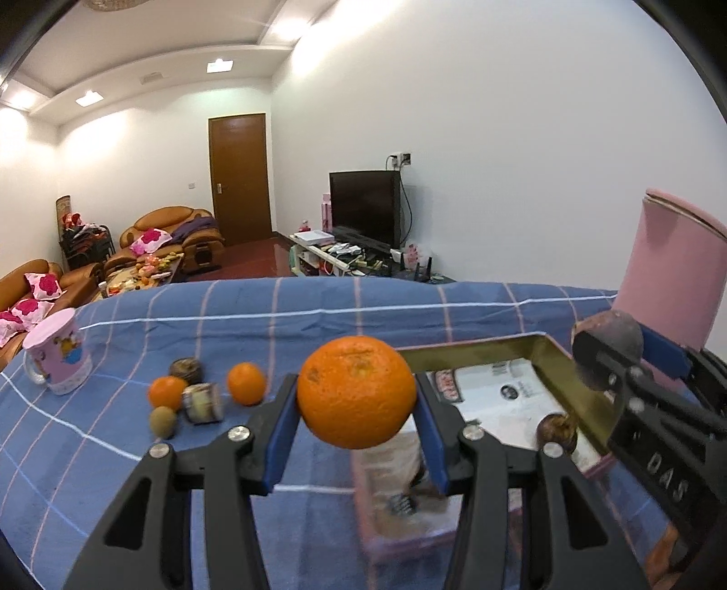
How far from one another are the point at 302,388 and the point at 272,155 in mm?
4467

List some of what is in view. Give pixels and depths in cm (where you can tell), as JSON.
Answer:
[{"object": "brown-and-white fruit", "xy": [202, 402], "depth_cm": 19.0}, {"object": "kiwi", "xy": [162, 421], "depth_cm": 17.6}, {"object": "desk", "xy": [318, 327], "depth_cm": 27.5}, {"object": "pink mug", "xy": [57, 359]}]

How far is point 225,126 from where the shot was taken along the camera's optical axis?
313.3cm

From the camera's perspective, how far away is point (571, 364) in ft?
0.621

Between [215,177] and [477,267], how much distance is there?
12.603 ft

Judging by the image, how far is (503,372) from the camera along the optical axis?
243 millimetres

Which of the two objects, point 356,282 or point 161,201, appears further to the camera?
point 161,201

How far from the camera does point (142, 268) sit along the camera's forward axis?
5.071 feet

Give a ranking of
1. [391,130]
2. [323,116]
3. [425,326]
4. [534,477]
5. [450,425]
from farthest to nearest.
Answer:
[323,116], [391,130], [425,326], [450,425], [534,477]

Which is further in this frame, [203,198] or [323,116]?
[203,198]

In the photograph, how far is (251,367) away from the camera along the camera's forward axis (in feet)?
0.749

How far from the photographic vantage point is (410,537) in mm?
122

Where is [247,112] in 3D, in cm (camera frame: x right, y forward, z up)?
(-163.9, 320.9, 301.7)

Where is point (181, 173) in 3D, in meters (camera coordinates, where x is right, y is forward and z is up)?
(-2.506, 3.074, 1.979)

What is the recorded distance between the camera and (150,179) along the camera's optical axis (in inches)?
111.18

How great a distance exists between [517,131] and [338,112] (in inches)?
64.32

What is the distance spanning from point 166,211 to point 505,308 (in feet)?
13.199

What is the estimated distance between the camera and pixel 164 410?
18.2cm
